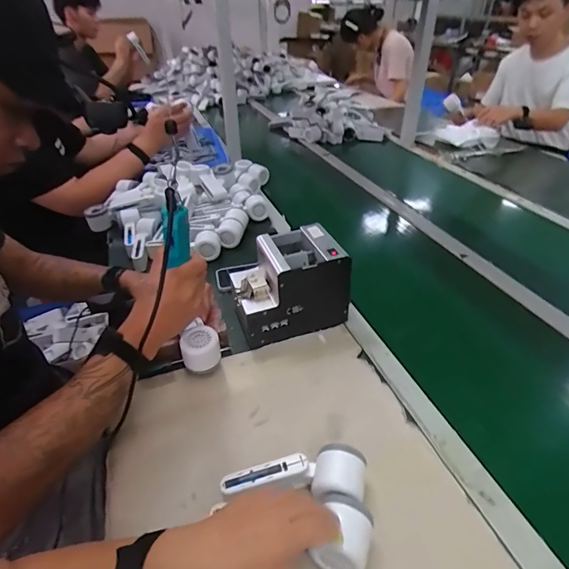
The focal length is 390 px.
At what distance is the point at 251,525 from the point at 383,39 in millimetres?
2258

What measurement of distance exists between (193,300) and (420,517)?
0.374 m

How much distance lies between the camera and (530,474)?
0.493 m

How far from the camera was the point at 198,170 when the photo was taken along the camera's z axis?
1.018 m

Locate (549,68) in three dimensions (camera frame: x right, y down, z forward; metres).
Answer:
(0.966, -0.789, 1.436)

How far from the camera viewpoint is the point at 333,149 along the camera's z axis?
148.4 centimetres

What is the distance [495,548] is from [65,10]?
1874 mm

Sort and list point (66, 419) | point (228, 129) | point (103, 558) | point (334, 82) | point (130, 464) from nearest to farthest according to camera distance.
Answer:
point (103, 558) → point (66, 419) → point (130, 464) → point (228, 129) → point (334, 82)

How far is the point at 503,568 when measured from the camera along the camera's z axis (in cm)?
40.1

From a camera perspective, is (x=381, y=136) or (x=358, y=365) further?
(x=381, y=136)

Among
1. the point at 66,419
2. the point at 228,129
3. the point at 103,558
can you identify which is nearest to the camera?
the point at 103,558

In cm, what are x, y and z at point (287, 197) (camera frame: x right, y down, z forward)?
(1.2, -31.6, 142.5)

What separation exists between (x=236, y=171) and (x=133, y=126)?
34.7 cm

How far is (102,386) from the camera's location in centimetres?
46.8

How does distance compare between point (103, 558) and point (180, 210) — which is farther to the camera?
point (180, 210)

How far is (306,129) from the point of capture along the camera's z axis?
1.481 meters

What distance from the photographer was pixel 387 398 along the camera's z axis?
1.861 feet

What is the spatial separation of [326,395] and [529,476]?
270mm

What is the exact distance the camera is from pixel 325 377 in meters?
0.605

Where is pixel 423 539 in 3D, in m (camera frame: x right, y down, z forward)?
(0.152, 0.278, 0.429)

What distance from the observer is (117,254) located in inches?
36.31

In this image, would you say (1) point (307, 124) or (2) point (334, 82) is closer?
(1) point (307, 124)

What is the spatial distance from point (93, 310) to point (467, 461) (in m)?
0.610
